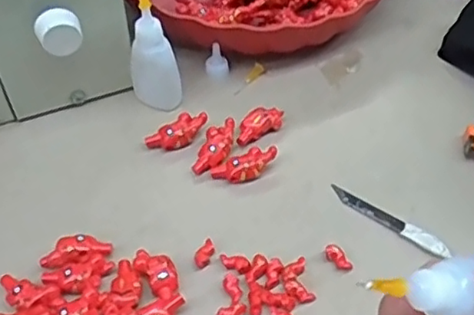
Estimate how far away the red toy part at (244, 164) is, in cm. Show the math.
Opposite edges: (213, 178), (278, 148)
True span across the line of sight ~ 4.5 cm
Span in pixels = sqrt((278 - 213)**2 + (178 - 148)**2) = 72 px
Focal length ~ 610 px
Distance from the camera = focal length * true span / span in pixels = 610 * 4.5 / 72 = 38.1 cm
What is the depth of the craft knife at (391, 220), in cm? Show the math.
Opposite edges: (336, 194), (452, 255)
True span across the line of sight ~ 8.0 cm
Span in pixels = sqrt((452 - 336)**2 + (255 - 194)**2) = 131 px
Distance from the camera = focal length * true span / span in pixels = 610 * 8.0 / 131 = 37.3 cm
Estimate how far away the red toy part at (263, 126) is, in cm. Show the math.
Opposite edges: (238, 134), (284, 112)
True span across the line of sight ~ 3.4 cm
Span in pixels = sqrt((284 - 238)**2 + (134 - 112)**2) = 51 px
Distance from the camera = focal length * true span / span in pixels = 610 * 3.4 / 51 = 40.7 cm
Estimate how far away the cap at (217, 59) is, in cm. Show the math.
Opposite edges: (217, 42), (217, 80)
True span across the line of sight ~ 2.7 cm
Span in pixels = 80 - 42 = 38 px
Distance from the camera = focal length * true span / span in pixels = 610 * 2.7 / 38 = 43.3 cm
